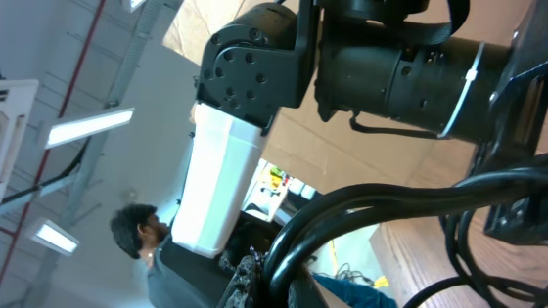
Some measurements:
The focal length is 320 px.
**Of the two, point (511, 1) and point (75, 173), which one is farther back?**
Point (75, 173)

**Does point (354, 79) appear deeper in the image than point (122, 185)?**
No

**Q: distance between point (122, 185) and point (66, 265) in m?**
Approx. 1.55 m

